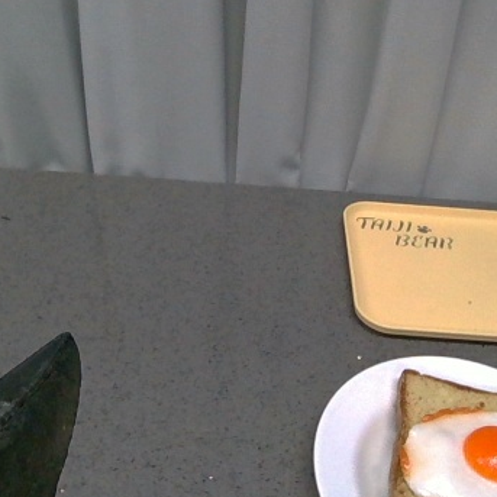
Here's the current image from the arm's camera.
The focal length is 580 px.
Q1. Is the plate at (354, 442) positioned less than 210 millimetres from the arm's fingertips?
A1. No

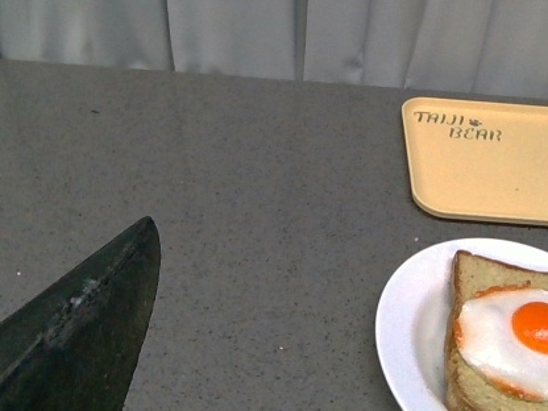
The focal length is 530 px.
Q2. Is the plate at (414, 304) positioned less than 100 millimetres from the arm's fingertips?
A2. No

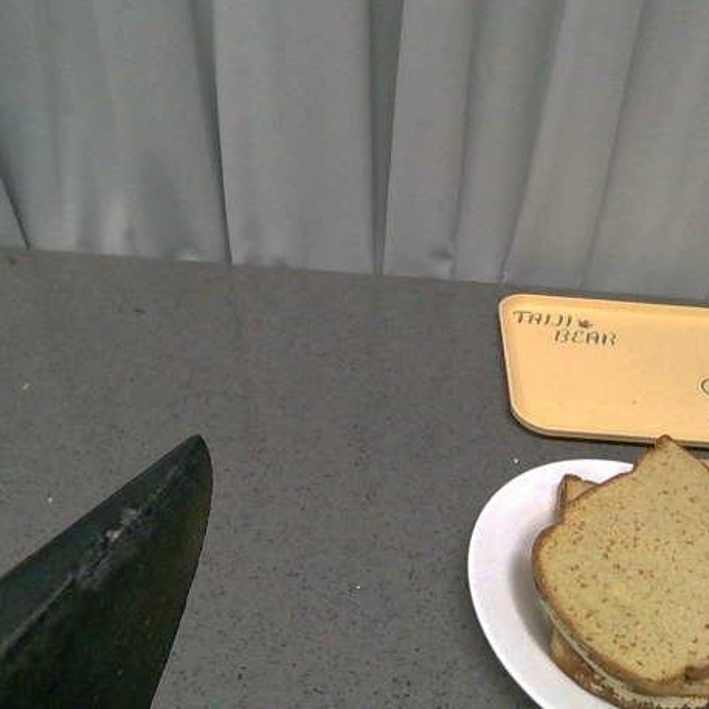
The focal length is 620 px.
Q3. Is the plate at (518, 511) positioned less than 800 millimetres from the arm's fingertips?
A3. Yes

